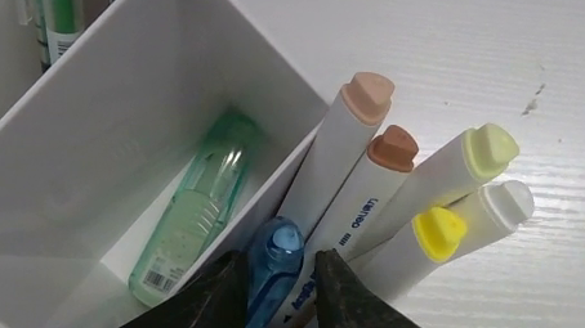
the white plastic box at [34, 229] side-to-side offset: 2.9 in to the left
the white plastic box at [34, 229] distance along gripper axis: 0.3 in
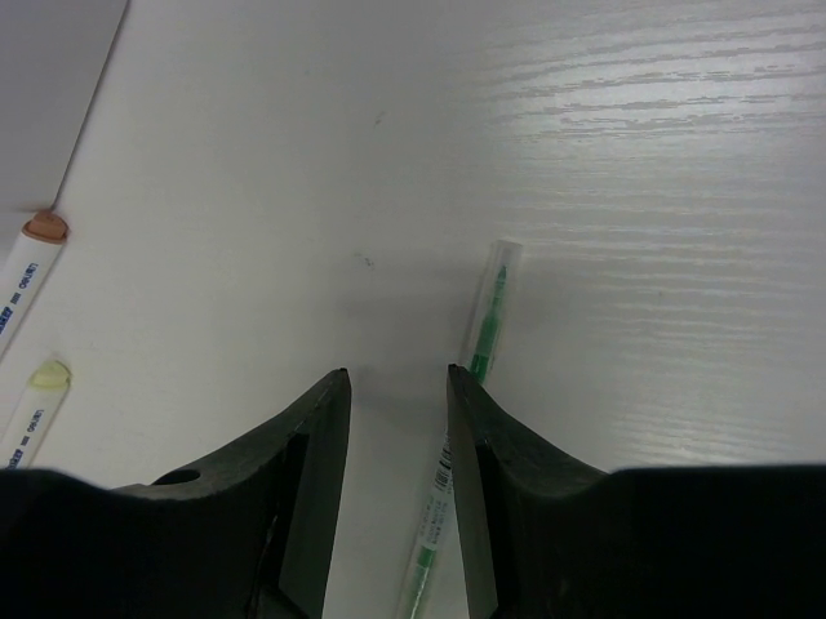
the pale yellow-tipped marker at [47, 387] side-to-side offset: 5.4 in to the left
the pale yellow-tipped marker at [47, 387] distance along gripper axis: 0.9 in
